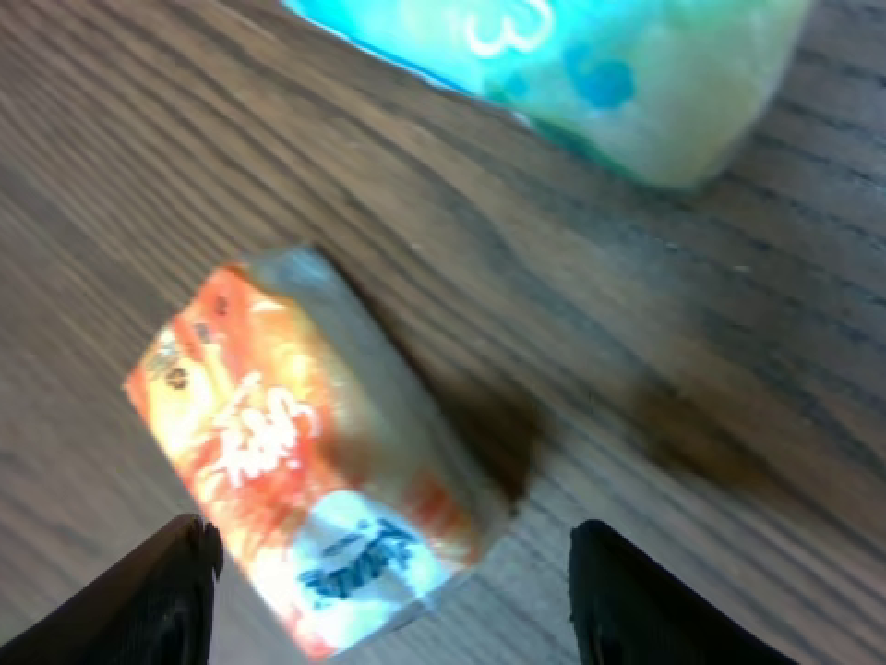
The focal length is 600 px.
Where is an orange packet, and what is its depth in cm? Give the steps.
Pixel: (344, 492)
Edges: (198, 295), (425, 605)
Apparent size = √((425 - 198)² + (605 - 295)²) = 384 px
Actual size ≈ 7.5 cm
Distance = focal length × actual size / apparent size = 600 × 7.5 / 384 = 11.7 cm
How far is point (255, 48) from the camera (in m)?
0.14
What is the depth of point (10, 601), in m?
0.23
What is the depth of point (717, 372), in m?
0.10
